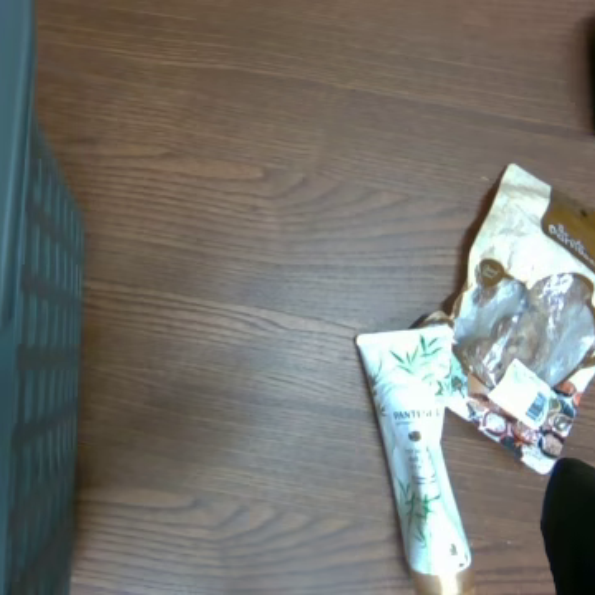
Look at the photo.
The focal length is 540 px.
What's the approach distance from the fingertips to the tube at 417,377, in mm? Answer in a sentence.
The approach-axis offset between the TCP and the tube at 417,377 is 288 mm.
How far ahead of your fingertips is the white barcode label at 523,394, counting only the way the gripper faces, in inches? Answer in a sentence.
Counting only the direction the gripper points, the white barcode label at 523,394 is ahead of the jaw tips by 11.3 in.
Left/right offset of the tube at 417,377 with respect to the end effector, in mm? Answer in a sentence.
I need to move sideways to line up with the tube at 417,377, and the move is 133 mm to the right.
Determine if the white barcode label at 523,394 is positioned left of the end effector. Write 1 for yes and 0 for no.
0
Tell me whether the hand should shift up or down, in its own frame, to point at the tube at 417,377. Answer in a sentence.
In the gripper's own frame, the vertical direction toward the tube at 417,377 is down.
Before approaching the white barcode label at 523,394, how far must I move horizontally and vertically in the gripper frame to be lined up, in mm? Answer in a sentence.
In gripper coordinates, pointing the fingers straight at the white barcode label at 523,394 calls for a shift of 222 mm to the right and 190 mm down.
